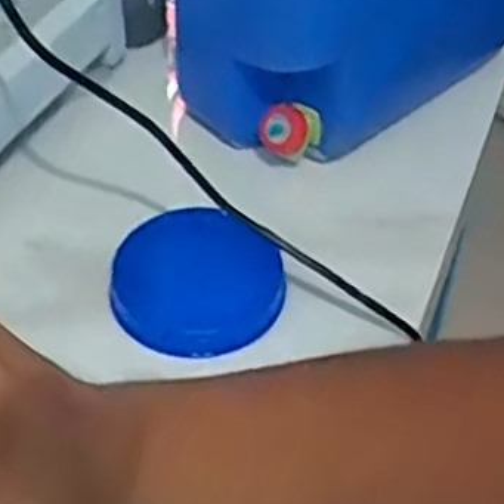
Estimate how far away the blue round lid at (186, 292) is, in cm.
63.5
